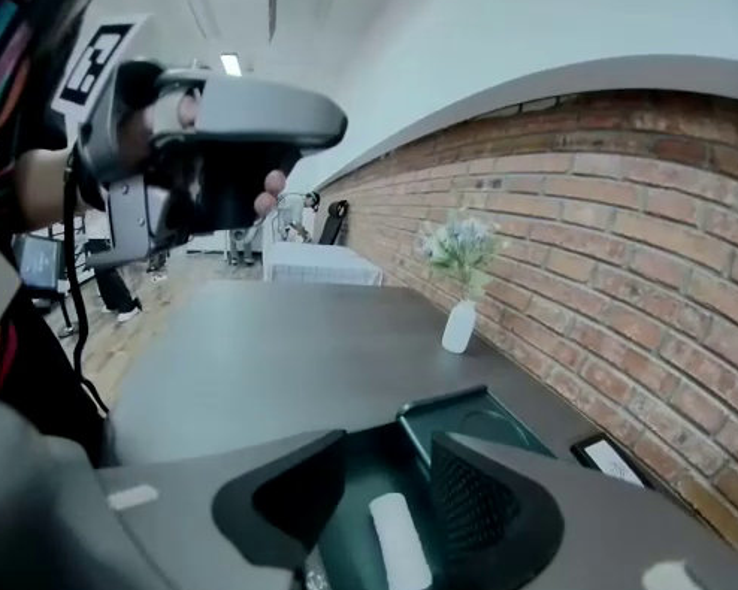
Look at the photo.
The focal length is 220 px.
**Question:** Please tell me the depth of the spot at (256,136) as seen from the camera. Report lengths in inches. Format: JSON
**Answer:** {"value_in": 3.8}

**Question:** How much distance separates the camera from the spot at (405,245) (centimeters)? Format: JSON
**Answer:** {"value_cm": 104.4}

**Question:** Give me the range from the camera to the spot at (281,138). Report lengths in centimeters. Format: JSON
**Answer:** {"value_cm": 10.1}

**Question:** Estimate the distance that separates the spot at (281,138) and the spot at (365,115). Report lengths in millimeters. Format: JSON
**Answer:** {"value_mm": 1682}

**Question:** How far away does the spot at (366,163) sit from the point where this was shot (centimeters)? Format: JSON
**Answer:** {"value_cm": 165.8}

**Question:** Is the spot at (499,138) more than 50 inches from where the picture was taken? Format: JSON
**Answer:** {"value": false}

